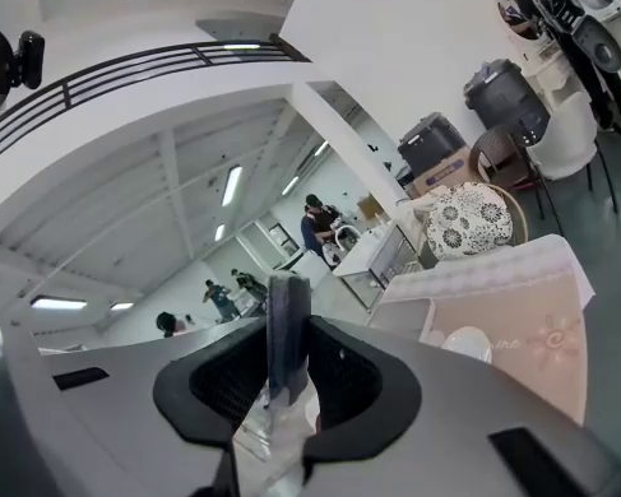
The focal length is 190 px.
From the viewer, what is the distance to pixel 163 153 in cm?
131.5

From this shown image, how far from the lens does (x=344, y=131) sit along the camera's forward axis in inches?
69.56

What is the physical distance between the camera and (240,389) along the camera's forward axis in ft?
0.26

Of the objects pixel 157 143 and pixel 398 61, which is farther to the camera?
pixel 398 61

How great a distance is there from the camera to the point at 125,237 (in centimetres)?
194.0

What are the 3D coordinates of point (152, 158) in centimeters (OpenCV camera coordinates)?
(-151.6, -84.2, 135.9)

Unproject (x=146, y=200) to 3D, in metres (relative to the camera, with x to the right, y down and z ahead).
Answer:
(-1.937, -0.526, 1.745)

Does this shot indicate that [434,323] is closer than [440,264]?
Yes

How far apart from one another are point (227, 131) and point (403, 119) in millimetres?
2179

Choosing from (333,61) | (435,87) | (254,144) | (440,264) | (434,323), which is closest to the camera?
(434,323)

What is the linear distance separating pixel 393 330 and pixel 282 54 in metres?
3.58

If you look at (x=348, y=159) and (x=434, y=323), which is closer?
(x=434, y=323)

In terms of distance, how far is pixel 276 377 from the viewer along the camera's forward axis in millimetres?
88

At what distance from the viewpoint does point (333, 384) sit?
0.09 meters

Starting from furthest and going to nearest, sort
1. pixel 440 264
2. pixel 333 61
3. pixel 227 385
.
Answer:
pixel 333 61
pixel 440 264
pixel 227 385

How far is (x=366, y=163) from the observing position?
71.55 inches

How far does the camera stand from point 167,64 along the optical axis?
108.0 centimetres

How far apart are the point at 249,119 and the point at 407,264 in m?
2.48

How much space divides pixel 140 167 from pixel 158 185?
0.43m

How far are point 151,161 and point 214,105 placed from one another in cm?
87.1

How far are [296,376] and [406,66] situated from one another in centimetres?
272.1

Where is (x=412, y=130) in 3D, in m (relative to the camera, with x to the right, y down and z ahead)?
(1.041, -1.125, 1.602)

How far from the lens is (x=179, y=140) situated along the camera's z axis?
148.1 cm
